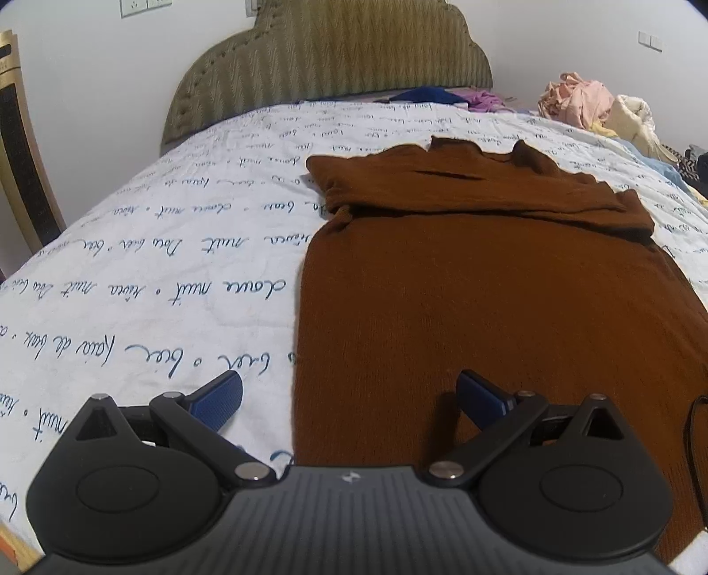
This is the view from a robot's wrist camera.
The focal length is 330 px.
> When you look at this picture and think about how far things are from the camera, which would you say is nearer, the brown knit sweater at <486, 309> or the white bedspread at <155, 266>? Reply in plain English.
Pretty sure it's the brown knit sweater.
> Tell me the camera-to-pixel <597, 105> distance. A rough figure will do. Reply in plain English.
Somewhere near 77 cm.
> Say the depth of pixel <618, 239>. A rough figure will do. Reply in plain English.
Depth: 28 cm.
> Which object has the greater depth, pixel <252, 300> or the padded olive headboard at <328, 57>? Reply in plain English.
It would be the padded olive headboard at <328, 57>.
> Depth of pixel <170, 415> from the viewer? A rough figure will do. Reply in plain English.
Looks like 8 cm.
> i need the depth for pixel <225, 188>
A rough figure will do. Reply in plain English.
Roughly 37 cm from the viewpoint.
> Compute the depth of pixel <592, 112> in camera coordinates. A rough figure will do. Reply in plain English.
Looks like 77 cm.
